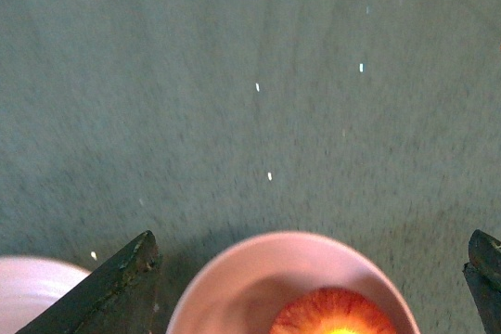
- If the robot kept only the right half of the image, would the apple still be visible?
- Yes
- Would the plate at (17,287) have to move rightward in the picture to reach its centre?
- Yes
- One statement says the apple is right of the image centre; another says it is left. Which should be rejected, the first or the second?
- The second
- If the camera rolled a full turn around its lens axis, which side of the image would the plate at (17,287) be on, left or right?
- Left
